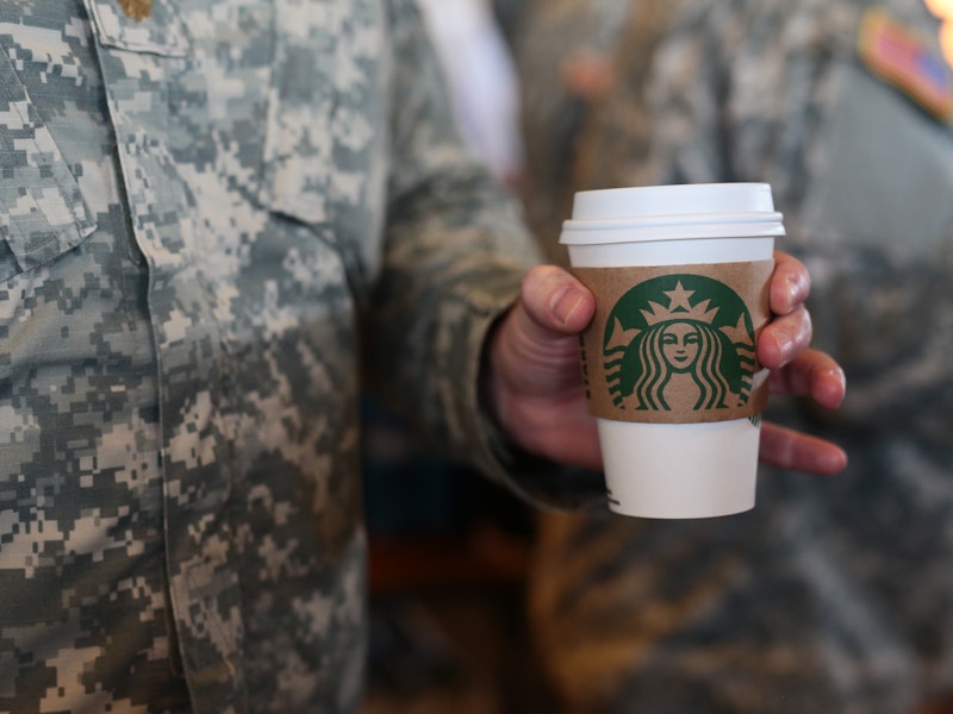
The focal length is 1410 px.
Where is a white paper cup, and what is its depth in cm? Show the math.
Position in the image: (667, 309)
Edge pixels: (672, 186), (679, 517)
Apparent span = sqrt((679 - 672)**2 + (517 - 186)**2) = 331 px
True span ~ 13.4 cm
Distance from the camera = focal length * true span / apparent span = 1410 * 13.4 / 331 = 57.1 cm
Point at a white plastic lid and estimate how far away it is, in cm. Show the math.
Position in the image: (672, 212)
Edge pixels: (562, 224), (779, 214)
Apparent span = sqrt((779 - 562)**2 + (224 - 214)**2) = 217 px
True span ~ 8.6 cm
Distance from the camera = focal length * true span / apparent span = 1410 * 8.6 / 217 = 55.9 cm
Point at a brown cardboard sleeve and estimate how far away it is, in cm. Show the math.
Position in the image: (676, 342)
Edge pixels: (583, 358), (766, 323)
Apparent span = sqrt((766 - 583)**2 + (358 - 323)**2) = 186 px
True span ~ 7.5 cm
Distance from the camera = focal length * true span / apparent span = 1410 * 7.5 / 186 = 56.9 cm
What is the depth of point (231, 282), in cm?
60.4
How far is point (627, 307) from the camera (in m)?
0.57
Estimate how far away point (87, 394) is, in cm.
55.1
